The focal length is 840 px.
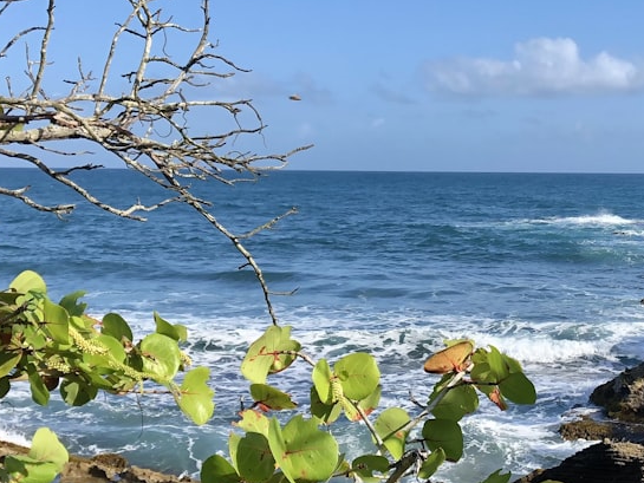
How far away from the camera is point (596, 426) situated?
1188 cm

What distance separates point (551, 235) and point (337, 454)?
153ft

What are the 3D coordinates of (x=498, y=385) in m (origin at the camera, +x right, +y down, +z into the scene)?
(0.41, 0.34, 1.92)

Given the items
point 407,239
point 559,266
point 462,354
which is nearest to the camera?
point 462,354

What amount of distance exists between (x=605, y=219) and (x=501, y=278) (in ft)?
115

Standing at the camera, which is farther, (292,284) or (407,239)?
(407,239)

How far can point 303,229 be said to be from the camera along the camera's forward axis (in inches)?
1905

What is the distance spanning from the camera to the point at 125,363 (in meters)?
1.99

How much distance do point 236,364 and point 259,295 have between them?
1007cm

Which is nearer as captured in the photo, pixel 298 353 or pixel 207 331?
pixel 298 353

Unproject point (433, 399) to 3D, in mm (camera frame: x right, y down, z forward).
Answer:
(280, 400, 2079)

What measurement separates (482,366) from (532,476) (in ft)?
23.6

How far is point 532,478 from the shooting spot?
845cm

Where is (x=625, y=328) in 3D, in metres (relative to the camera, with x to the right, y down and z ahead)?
(7.27, 2.08, 19.30)

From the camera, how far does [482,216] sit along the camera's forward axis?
62587mm

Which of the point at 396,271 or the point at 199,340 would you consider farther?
the point at 396,271

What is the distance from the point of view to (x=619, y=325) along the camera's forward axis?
64.8 feet

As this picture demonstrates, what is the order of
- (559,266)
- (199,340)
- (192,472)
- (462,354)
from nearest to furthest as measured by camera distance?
1. (462,354)
2. (192,472)
3. (199,340)
4. (559,266)

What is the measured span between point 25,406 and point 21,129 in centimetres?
1260

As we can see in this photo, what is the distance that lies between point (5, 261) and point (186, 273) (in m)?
6.22

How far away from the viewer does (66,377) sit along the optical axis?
217 cm

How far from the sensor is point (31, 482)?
2612 mm

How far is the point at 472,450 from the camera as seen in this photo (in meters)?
11.1
